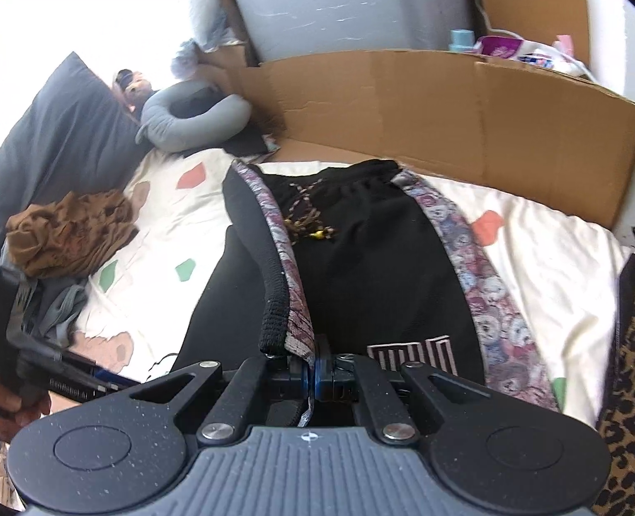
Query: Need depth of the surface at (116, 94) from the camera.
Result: 25.8in.
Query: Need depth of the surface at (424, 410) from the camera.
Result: 2.7in.
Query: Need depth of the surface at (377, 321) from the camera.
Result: 12.4in.
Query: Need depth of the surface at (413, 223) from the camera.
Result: 15.4in.
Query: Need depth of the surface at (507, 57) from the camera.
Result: 12.8in.
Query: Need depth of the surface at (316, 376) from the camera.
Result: 3.9in.
